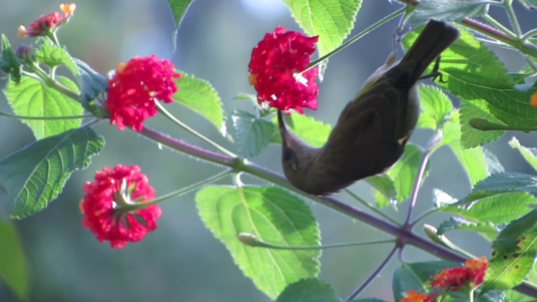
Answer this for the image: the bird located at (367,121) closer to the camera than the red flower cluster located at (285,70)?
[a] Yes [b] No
b
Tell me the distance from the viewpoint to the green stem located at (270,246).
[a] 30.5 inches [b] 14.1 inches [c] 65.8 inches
b
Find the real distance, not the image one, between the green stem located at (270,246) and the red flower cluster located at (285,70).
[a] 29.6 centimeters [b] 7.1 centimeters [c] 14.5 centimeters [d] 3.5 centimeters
b
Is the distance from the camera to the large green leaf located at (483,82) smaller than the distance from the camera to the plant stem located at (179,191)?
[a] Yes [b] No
a
